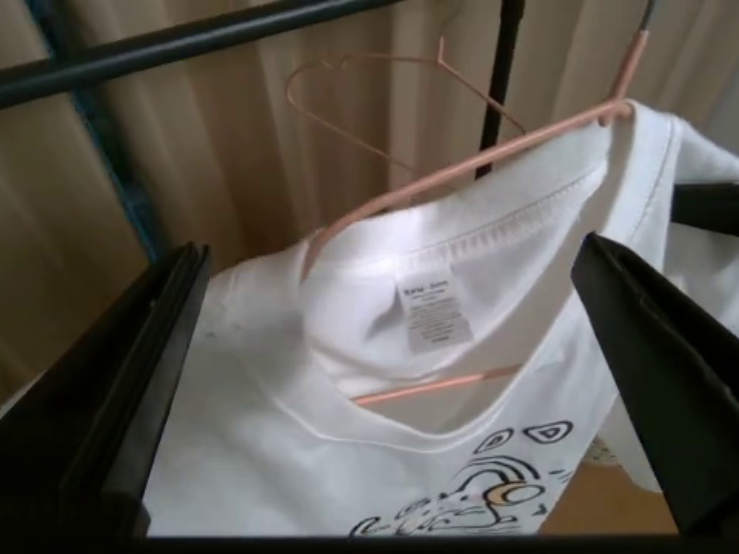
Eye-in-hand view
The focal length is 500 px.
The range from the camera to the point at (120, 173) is 67 cm.
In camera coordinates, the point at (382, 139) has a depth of 85 cm.
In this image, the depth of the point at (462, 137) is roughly 95 cm.
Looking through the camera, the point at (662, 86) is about 121 cm away.
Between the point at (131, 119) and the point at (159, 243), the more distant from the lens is the point at (159, 243).
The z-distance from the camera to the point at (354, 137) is 84 cm.
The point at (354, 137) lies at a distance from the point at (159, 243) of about 36 cm.
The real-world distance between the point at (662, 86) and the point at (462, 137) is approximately 62 cm.
